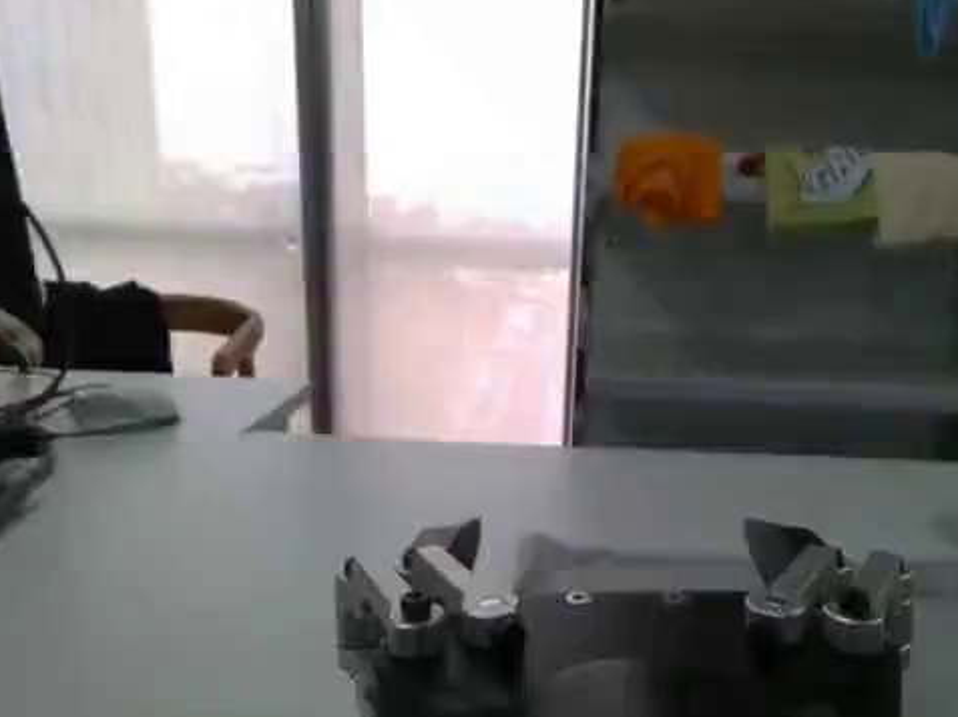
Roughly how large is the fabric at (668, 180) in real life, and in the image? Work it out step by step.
Physical size ≈ 17.8 cm
Edge pixels: (617, 180), (722, 180)
Apparent size = 722 − 617 = 105 px
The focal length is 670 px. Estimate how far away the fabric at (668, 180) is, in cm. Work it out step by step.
Distance = focal length × physical size / apparent size = 670 × 17.8 / 105 = 113.6 cm
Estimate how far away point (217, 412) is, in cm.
72.6
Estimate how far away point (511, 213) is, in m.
1.706
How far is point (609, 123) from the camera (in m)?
1.487
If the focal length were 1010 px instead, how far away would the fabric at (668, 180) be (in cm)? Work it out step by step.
Distance = focal length × physical size / apparent size = 1010 × 17.8 / 105 = 171.2 cm
